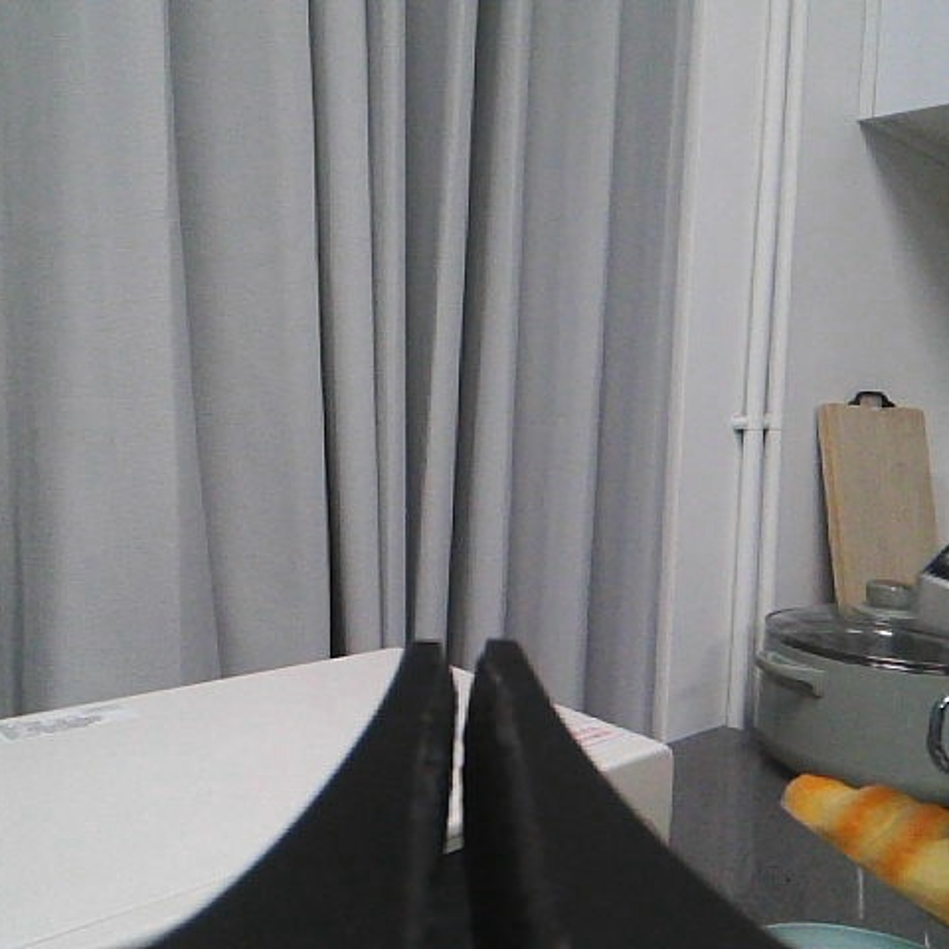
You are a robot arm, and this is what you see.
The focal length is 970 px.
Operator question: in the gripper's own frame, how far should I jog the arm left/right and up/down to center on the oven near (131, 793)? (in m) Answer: Move the gripper 0.125 m left and 0.190 m down.
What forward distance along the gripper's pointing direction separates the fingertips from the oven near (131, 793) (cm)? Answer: I'd say 21.0 cm.
